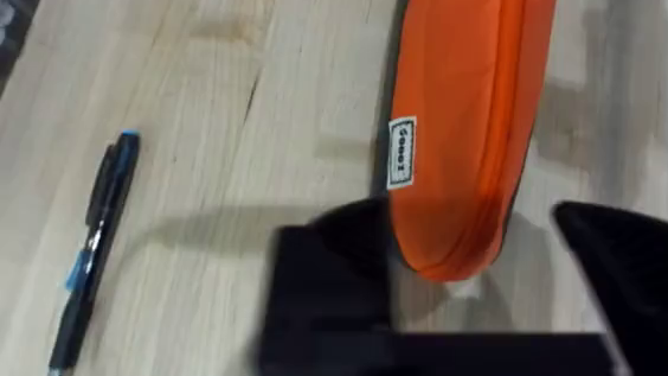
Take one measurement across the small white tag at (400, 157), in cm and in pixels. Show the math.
Actual span ≈ 3.7 cm
Edges: (400, 187), (402, 118)
Span in pixels = √((402 − 400)² + (187 − 118)²) = 69 px
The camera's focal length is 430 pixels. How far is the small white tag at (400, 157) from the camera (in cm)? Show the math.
Distance = focal length × actual span / span in pixels = 430 × 3.7 / 69 = 23.1 cm
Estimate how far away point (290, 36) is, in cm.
27.9
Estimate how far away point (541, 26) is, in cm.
20.8
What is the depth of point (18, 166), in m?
0.243
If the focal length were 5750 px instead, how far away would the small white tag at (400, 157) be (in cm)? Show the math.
Distance = focal length × actual span / span in pixels = 5750 × 3.7 / 69 = 308.3 cm
